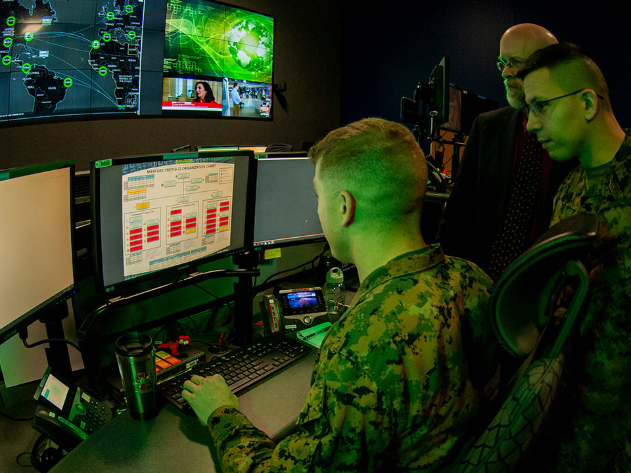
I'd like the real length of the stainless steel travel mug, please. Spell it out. Twenty centimetres
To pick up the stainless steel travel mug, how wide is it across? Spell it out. Seven centimetres
